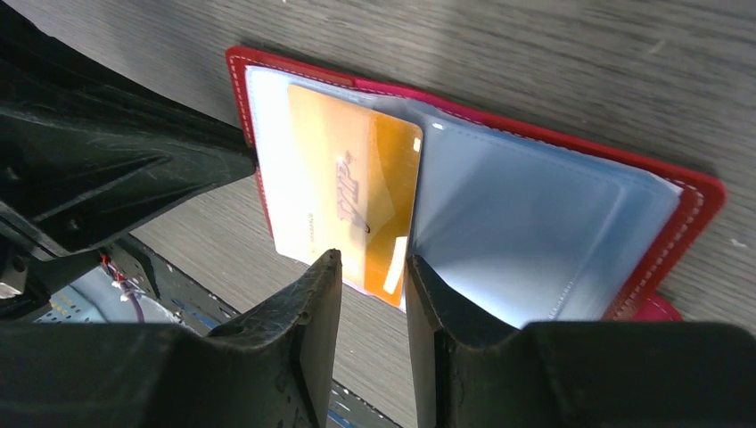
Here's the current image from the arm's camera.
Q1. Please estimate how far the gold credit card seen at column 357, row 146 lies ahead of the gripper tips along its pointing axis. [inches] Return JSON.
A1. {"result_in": 1}

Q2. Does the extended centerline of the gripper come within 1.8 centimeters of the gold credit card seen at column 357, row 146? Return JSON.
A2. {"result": false}

